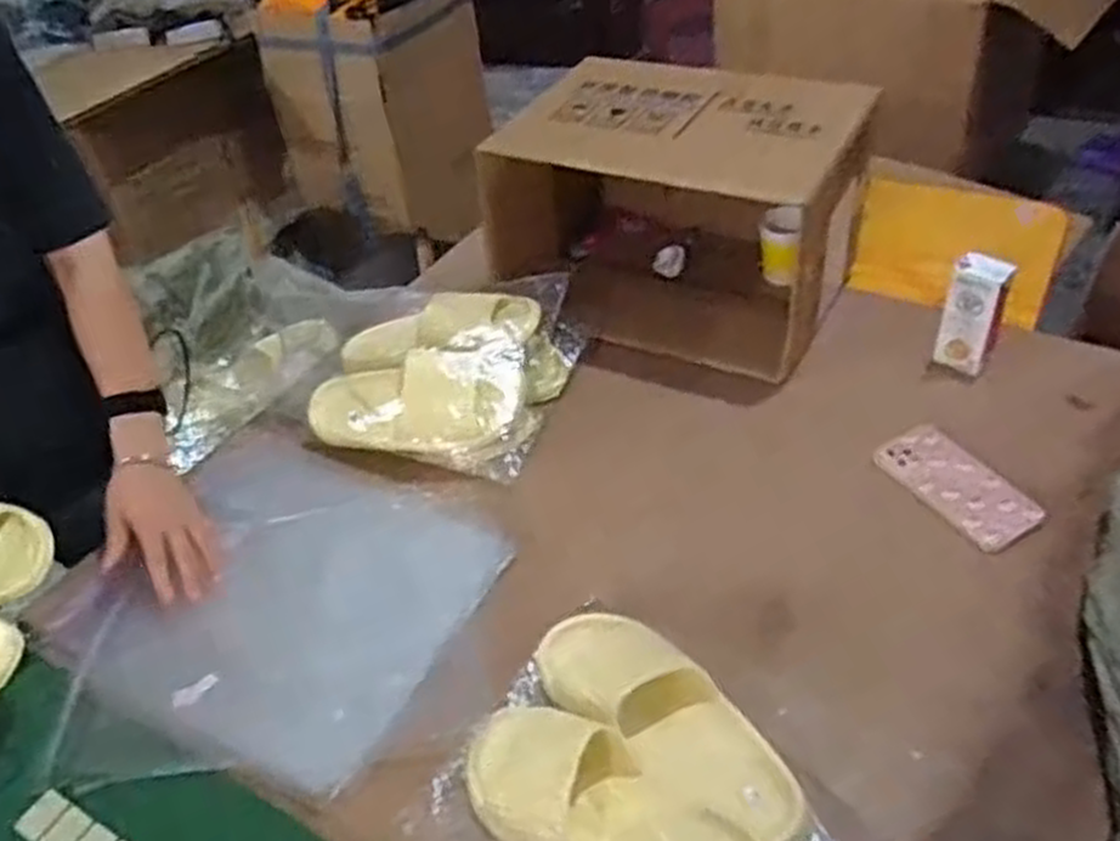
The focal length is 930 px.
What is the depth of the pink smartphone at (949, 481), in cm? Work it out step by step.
Edge pixels: (897, 436), (1021, 537)
Actual span parallel to the image plane ≈ 16.3 cm
Span in pixels = √((1021 − 897)² + (537 − 436)²) = 160 px
Distance from the camera = focal length × actual span / span in pixels = 930 × 16.3 / 160 = 94.7 cm
